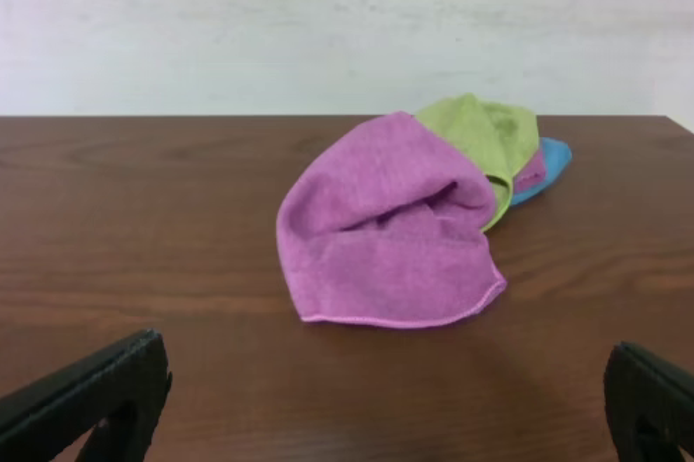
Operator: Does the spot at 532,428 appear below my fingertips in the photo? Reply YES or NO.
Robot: YES
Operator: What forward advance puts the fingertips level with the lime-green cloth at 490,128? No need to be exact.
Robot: About 36 cm
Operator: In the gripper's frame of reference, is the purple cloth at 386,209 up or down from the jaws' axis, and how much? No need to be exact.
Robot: Down: 8 cm
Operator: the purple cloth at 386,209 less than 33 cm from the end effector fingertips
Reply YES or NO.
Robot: YES
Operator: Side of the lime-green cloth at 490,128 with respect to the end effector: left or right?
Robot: Right
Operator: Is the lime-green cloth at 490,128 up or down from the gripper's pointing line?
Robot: Down
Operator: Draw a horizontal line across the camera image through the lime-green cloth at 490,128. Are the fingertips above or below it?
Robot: Below
